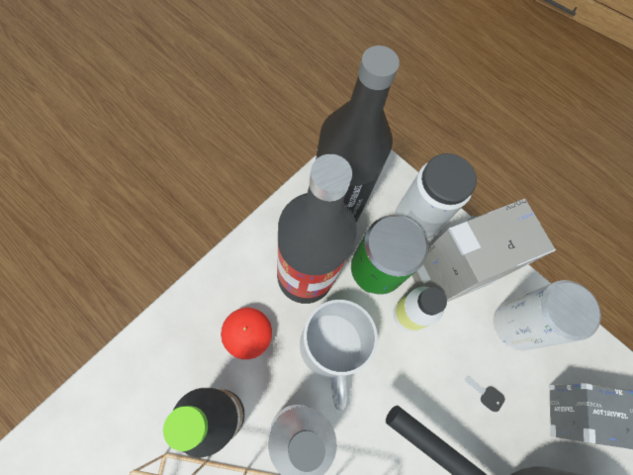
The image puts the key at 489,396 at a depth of 579 mm.
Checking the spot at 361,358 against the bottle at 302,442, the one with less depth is the bottle at 302,442.
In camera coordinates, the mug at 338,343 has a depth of 583 mm.
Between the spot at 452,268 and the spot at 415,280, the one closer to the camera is the spot at 452,268.
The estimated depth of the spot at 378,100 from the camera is 391 mm.
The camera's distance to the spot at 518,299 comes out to 567 mm.
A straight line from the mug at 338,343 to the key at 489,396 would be 198 mm long.
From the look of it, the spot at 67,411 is 534 mm from the camera.
